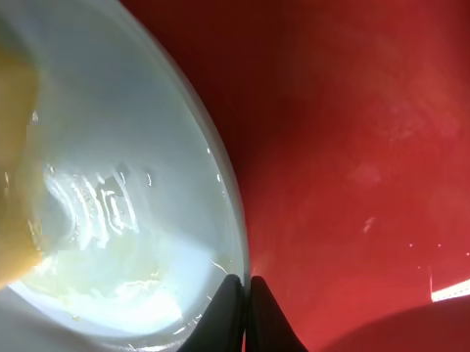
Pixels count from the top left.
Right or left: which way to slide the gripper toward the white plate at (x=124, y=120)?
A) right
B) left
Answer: B
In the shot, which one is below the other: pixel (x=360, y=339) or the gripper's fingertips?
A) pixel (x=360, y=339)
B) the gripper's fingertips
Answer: A
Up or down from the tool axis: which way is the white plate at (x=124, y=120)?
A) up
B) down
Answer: A
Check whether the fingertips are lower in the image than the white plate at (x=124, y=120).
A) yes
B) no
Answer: A
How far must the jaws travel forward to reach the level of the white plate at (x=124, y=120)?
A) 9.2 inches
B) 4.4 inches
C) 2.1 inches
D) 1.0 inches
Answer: D
